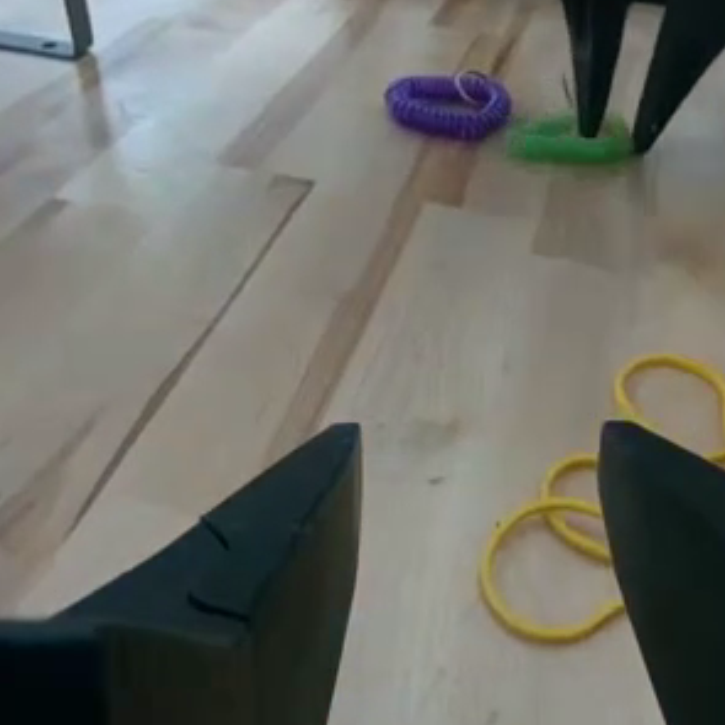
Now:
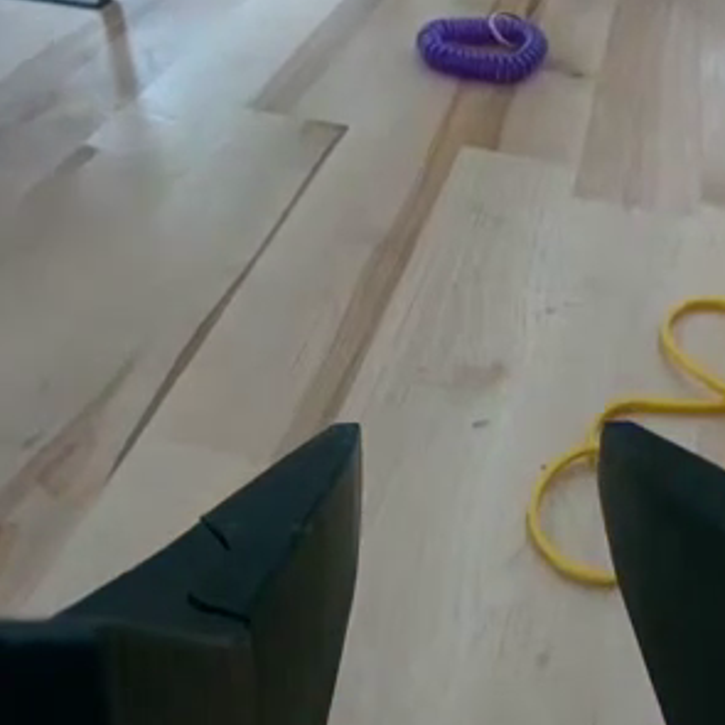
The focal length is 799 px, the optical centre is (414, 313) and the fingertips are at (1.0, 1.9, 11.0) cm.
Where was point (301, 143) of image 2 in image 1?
[268, 198]
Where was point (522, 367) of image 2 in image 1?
[479, 424]
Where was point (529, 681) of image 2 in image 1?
out of view
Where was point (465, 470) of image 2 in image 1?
[421, 527]
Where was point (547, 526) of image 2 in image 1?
[498, 584]
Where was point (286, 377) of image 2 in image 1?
[247, 433]
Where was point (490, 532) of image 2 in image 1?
[443, 589]
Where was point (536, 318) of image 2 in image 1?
[494, 374]
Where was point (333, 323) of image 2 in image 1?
[294, 379]
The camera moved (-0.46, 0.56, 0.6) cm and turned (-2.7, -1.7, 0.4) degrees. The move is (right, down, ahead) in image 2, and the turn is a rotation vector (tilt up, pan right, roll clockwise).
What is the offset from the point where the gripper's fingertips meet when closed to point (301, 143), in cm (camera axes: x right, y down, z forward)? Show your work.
Match in image 1: (268, 198)
Lens distortion: small
Without the rotation = (268, 198) rotated by (2.7, 1.7, -0.4) degrees = (290, 161)
Parallax in y = 161 - 143 = 18 px
Pixels from centre = 161 - 313 = -152 px
Depth = (focal length × move down - pixels from centre × move ahead) / parallax = (799 × 0.56 - (-152) × 0.6) / 18 = (447.44 - (-91.2)) / 18 = 538.64 / 18 = 29.9 cm
Right of the camera = (x - centre x) × depth / focal length = (301 - 414) × 29.9 / 799 = -4.2 cm
Down from the camera = (y - centre y) × depth / focal length = (143 - 313) × 29.9 / 799 = -6.4 cm
From the fingertips = (right, down, depth) - fingertips = (-4.2, -6.4, 29.9) - (1.0, 1.9, 11.0) = (-5.2, -8.3, 18.9) cm
Would the fingertips close on that exact spot? no
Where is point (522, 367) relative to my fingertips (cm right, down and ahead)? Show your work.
Match in image 1: (479, 424)
Lens distortion: small
Without the rotation = (479, 424) rotated by (2.7, 1.7, -0.4) degrees = (503, 386)
Parallax in x = 503 - 522 = -19 px
Pixels from centre = 503 - 414 = 89 px
Depth = (focal length × move right - pixels from centre × move ahead) / parallax = (799 × (-0.46) - 89 × 0.6) / (-19) = (-367.54 - 53.4) / (-19) = -420.94 / (-19) = 22.2 cm
Right of the camera = (x - centre x) × depth / focal length = (522 - 414) × 22.2 / 799 = 3.0 cm
Down from the camera = (y - centre y) × depth / focal length = (367 - 313) × 22.2 / 799 = 1.5 cm
From the fingertips = (right, down, depth) - fingertips = (3.0, 1.5, 22.2) - (1.0, 1.9, 11.0) = (2.0, -0.4, 11.2) cm
Would the fingertips close on that exact spot? no
